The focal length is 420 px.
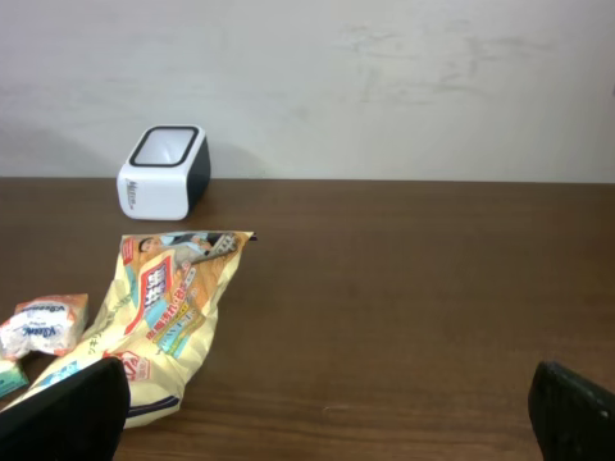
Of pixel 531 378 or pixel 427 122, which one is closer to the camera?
pixel 531 378

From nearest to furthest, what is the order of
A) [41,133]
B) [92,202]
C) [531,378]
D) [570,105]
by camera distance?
[531,378], [570,105], [92,202], [41,133]

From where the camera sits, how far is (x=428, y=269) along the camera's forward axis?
0.420 metres

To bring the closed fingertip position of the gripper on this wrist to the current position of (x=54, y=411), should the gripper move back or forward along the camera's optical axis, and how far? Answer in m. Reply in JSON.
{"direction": "back", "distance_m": 0.023}

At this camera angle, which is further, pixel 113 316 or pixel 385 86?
pixel 385 86

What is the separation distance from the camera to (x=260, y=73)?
22.50 inches

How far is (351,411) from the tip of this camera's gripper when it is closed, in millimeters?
208

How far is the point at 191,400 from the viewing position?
297 mm

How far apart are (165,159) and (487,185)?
0.447 m

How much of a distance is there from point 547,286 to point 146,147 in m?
0.497

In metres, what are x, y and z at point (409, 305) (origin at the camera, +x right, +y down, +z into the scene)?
(0.093, 0.068, 0.374)

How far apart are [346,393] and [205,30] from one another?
19.18 inches

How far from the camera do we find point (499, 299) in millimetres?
375

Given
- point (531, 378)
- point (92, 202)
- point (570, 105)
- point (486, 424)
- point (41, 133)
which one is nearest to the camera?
point (486, 424)

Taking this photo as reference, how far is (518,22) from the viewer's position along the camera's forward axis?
1.638 feet

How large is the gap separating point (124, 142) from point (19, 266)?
259mm

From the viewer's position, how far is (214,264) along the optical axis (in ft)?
1.197

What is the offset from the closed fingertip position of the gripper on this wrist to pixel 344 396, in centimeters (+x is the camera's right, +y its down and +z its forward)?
(2.2, 8.3, 19.8)

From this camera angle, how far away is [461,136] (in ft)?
1.902

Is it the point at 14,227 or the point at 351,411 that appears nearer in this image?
the point at 351,411

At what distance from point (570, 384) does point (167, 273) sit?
312 millimetres

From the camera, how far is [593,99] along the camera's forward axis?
53.1 cm

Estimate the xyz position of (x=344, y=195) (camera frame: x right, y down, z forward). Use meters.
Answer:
(0.052, -0.049, 0.583)

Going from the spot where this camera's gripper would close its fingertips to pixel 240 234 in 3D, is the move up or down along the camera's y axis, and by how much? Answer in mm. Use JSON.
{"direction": "up", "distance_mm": 30}

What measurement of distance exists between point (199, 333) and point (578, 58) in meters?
0.555

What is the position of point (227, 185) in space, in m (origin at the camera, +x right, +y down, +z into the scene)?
(-0.119, -0.068, 0.631)

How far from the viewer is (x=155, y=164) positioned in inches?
20.62
